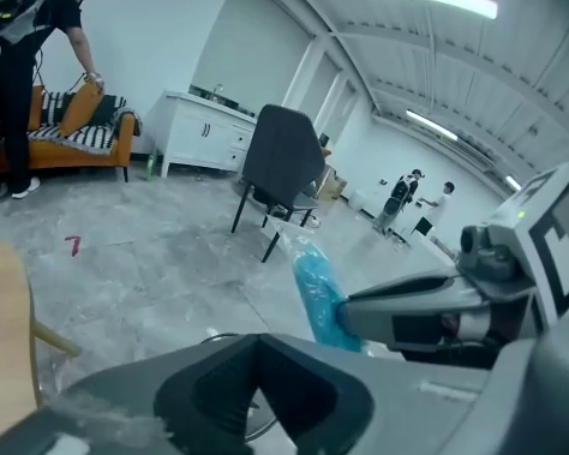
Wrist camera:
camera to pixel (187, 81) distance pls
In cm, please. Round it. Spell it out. one hundred forty-five centimetres
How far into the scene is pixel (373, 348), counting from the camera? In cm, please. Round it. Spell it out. eighty-nine centimetres
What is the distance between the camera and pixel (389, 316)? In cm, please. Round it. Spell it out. ten centimetres
